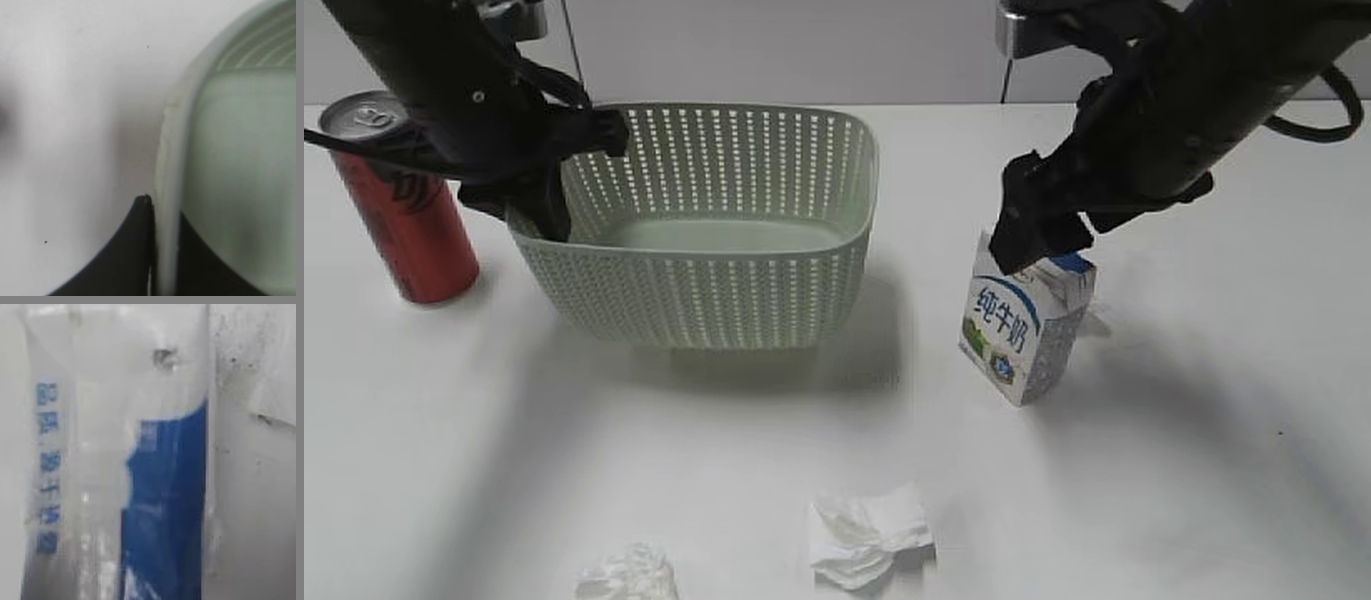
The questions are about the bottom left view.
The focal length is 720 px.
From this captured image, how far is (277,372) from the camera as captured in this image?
21.1 centimetres

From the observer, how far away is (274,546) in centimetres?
23.5

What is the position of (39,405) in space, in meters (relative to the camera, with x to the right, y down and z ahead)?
(-0.020, -0.008, 0.132)

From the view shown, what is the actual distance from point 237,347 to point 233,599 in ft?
0.261

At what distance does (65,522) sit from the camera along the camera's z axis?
13.4 cm

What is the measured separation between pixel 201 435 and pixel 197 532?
17 mm

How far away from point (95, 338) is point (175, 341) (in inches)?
0.57

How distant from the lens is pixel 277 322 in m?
0.221

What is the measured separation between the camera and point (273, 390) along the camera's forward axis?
0.212m

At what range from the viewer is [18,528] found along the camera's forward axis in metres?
0.237

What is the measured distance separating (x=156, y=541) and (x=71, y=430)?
0.025 meters

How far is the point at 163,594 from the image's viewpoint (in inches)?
5.17

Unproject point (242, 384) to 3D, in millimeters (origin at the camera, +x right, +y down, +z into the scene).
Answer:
(30, -21, 230)

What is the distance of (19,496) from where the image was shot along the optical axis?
0.775 ft

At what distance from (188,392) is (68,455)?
2.5 centimetres

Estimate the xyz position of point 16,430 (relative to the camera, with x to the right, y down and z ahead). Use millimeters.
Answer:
(-42, -7, 234)

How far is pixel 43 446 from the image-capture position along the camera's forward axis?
13.4cm
